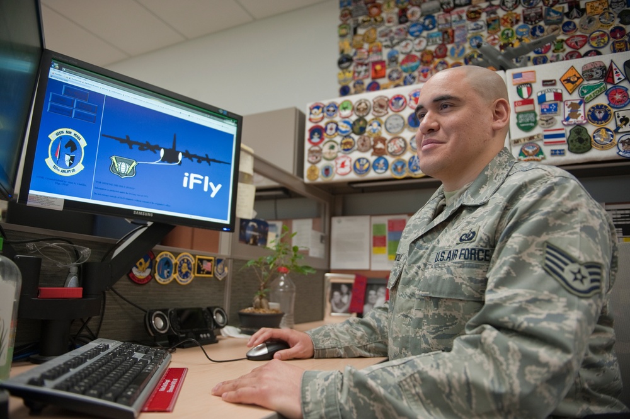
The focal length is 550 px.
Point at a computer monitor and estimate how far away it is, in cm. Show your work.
Position in the image: (121, 171)
Edge pixels: (43, 357), (157, 87)
Span in the image = √((157 − 43)² + (357 − 87)²) = 293 px
Physical span ≈ 63.0 cm
Depth = focal length × physical span ÷ span in the image = 550 × 63.0 ÷ 293 = 118.3 cm
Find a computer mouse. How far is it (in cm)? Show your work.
Position in the image: (266, 350)
Edge pixels: (247, 356), (288, 343)
Span in the image = √((288 − 247)² + (356 − 343)²) = 43 px
Physical span ≈ 9.4 cm
Depth = focal length × physical span ÷ span in the image = 550 × 9.4 ÷ 43 = 120.2 cm
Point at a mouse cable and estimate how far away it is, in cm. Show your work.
Position in the image: (201, 346)
Edge pixels: (173, 344), (246, 358)
Span in the image = √((246 − 173)² + (358 − 344)²) = 74 px
Physical span ≈ 16.4 cm
Depth = focal length × physical span ÷ span in the image = 550 × 16.4 ÷ 74 = 121.9 cm
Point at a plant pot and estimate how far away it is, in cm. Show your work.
Position in the image: (259, 321)
Edge pixels: (240, 322), (281, 318)
Span in the image = √((281 − 240)² + (322 − 318)²) = 41 px
Physical span ≈ 11.3 cm
Depth = focal length × physical span ÷ span in the image = 550 × 11.3 ÷ 41 = 151.6 cm
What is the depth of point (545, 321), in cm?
82.4
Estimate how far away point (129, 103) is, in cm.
121.5
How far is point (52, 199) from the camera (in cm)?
107.7
